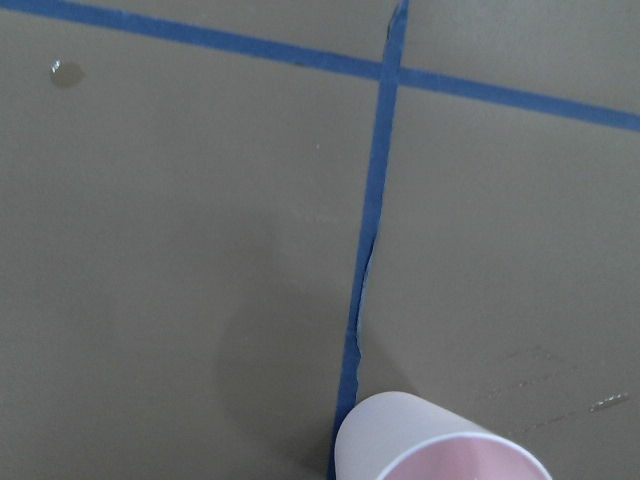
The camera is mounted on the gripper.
> Could you estimate how far pixel [152, 256] is from the camera in m?
0.219
> Need depth of pixel [342, 293] from the camera. Give it in m.
0.231
> What's the camera depth reading for pixel [347, 26] in m?
0.233
> Estimate the distance from the camera to pixel [77, 23]. Give it in m.
0.216
> What distance separates pixel [63, 245] from the camera in m?
0.214
> Looking at this photo, what's the depth of pixel [423, 124] in m?
0.238
> Say the depth of pixel [243, 16]. Give it in m.
0.227
